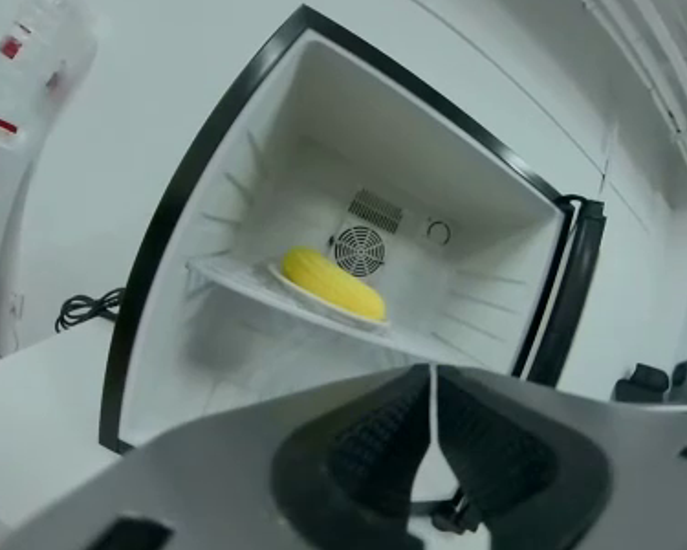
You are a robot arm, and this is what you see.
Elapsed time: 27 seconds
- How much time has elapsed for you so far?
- 27 seconds have elapsed so far.
- How far is the point at x=545, y=140 located from the corn near x=334, y=283?
- 116.2 cm
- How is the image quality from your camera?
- Slightly soft, with wide-angle distortion.
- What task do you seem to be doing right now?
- I seem to be either putting food into a small fridge or taking it out.
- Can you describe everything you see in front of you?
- I see an open, compact white compartment with a dark frame, like a mini fridge, with a round vent on its back wall. A yellow corn cob sits on a light-coloured plate on the shelf inside. My dark gripper fingers are at the bottom of the view, and a black cable lies coiled on the left.
- Give me the range from the camera to the corn near x=334, y=283.
- 31.3 cm
- In three-dimensional space, how far apart are the point at x=447, y=217 and the point at x=242, y=158?
- 35.4 cm
